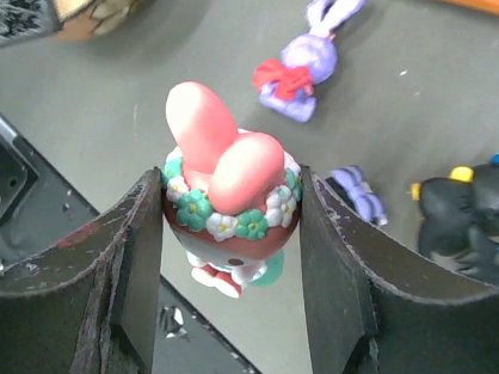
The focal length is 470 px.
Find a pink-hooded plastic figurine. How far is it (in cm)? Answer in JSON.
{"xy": [233, 184], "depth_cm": 12.2}
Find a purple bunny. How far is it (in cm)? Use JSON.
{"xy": [284, 80], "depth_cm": 27.3}
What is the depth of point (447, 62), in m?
0.277
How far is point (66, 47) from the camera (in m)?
0.404
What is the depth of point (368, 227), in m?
0.099
